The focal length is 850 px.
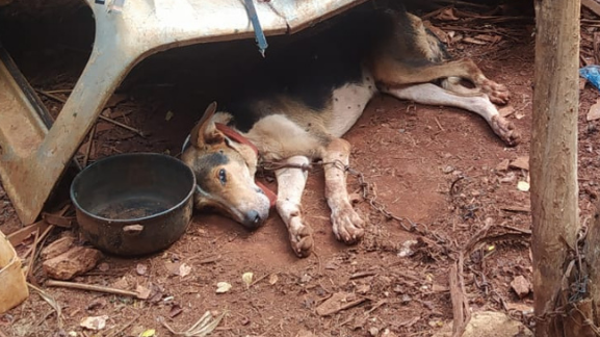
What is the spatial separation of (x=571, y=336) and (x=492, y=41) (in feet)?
9.06

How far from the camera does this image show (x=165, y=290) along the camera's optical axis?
371 cm

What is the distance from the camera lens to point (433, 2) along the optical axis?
17.8 ft

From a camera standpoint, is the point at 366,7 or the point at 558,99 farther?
the point at 366,7

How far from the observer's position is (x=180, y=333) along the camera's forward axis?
11.4 ft

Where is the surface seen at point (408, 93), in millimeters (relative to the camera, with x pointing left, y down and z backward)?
(-601, -418, -4700)

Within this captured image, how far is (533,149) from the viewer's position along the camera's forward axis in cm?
245

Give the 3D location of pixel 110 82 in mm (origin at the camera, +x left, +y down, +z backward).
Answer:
(751, -351, -3582)

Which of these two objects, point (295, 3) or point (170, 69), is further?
point (170, 69)

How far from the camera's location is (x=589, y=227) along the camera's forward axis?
2.57m

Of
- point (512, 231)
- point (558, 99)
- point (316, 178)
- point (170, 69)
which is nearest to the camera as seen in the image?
point (558, 99)

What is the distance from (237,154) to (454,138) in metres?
1.10

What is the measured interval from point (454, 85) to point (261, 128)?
1071mm

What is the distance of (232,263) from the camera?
12.5 feet

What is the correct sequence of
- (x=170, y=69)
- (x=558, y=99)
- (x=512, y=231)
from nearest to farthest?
(x=558, y=99)
(x=512, y=231)
(x=170, y=69)

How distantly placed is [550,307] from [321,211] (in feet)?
5.37

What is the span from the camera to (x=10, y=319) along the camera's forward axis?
3.63 m

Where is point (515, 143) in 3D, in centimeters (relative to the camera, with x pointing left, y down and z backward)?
(-109, -13, -423)

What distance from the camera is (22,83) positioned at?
458cm

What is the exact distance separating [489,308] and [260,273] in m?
1.02

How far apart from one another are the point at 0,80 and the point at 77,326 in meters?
1.68

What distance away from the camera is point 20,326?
11.8 feet
